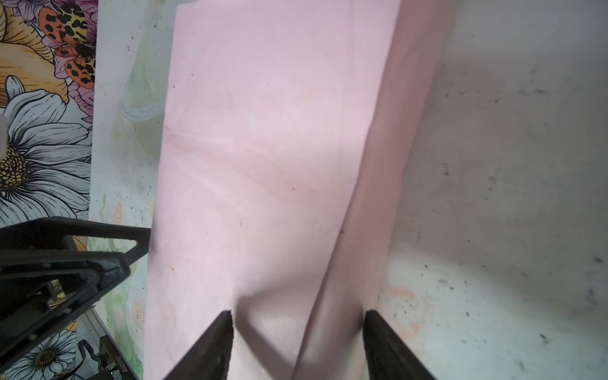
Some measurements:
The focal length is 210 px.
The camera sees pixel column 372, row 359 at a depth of 82 millimeters.
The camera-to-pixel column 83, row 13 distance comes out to 476 millimeters.
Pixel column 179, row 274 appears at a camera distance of 124 millimeters.
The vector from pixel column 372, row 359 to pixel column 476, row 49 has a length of 152 millimeters.
